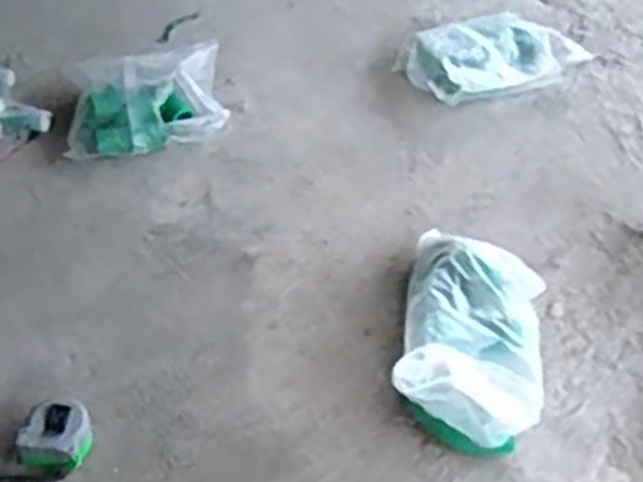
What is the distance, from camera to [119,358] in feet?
2.918

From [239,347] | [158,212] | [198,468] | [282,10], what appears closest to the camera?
[198,468]

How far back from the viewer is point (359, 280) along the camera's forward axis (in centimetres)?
98.0

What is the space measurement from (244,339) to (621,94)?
2.110 feet

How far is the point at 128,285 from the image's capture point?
37.45 inches

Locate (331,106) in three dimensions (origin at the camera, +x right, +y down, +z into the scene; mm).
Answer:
(12, -191, 1198)

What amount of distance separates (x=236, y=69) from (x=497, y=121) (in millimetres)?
379

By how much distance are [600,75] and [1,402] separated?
0.906 meters

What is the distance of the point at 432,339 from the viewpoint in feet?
2.728

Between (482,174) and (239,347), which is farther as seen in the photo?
(482,174)

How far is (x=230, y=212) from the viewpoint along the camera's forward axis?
1.049 m

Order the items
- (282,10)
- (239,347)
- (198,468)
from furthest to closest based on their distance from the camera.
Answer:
(282,10) > (239,347) > (198,468)

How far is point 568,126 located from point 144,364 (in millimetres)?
655

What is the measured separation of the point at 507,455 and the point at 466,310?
5.41 inches

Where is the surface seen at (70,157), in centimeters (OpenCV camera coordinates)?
(-33.6, -11.2, 109.9)

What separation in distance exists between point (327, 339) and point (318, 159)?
0.979 ft

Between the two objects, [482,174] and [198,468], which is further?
[482,174]

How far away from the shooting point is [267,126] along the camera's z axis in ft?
3.840

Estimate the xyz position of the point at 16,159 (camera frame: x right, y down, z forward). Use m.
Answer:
(-0.422, -0.112, 1.122)

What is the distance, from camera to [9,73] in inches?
47.63

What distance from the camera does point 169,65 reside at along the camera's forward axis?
112.9cm

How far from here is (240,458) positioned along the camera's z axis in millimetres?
823

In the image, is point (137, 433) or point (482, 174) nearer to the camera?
point (137, 433)
